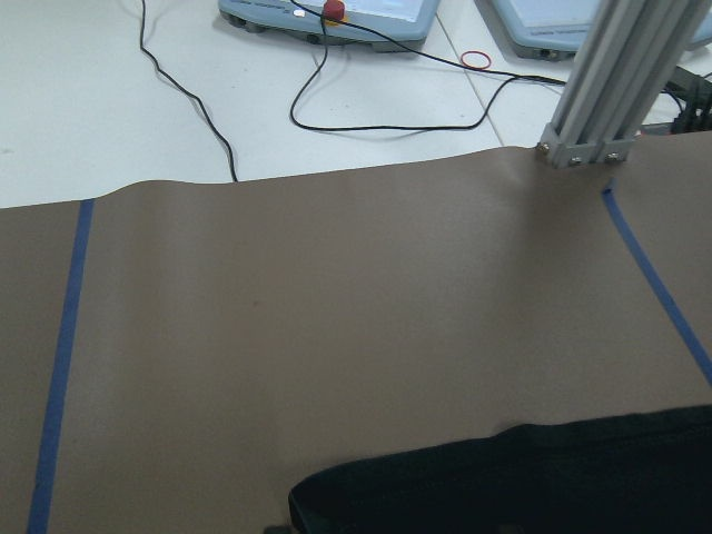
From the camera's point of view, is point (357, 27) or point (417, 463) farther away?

point (357, 27)

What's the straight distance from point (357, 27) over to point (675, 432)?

0.597 m

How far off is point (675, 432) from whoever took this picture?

0.298 m

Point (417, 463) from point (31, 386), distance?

0.232 m

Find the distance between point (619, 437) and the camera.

0.296 m

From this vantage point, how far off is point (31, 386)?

0.309 m

